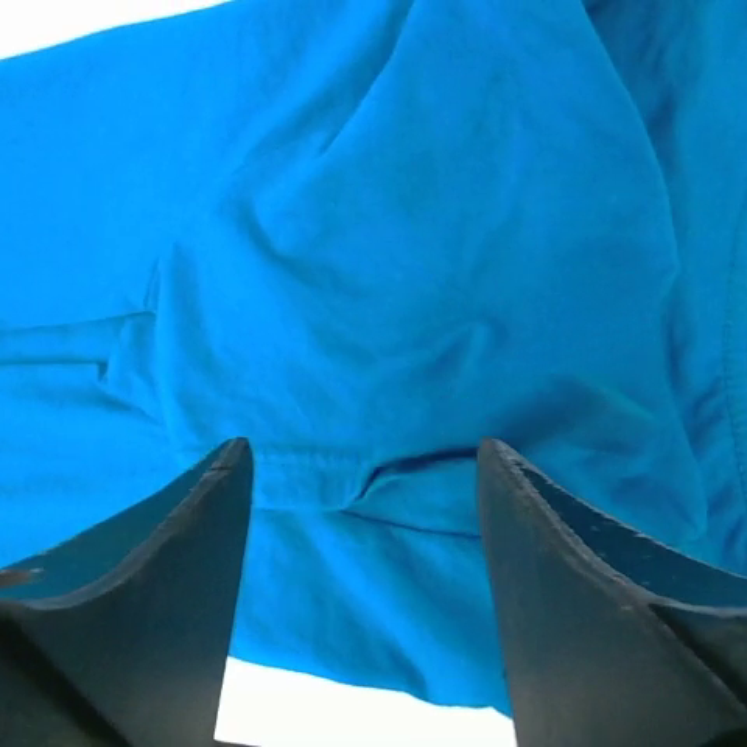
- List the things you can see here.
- Blue fabric, two dark gripper fingers, white surface
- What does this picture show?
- It shows a rumpled piece of blue fabric, which looks like a garment, lying on a white surface beneath a gripper's two dark fingers.
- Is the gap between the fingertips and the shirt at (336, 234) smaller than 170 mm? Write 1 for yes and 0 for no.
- 1
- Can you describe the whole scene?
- A blue cloth item with folds, wrinkles and some stitched seams is spread over a bright white surface and fills most of the view. Two dark gripper fingers reach in from the bottom left and bottom right corners, with a gap between them.
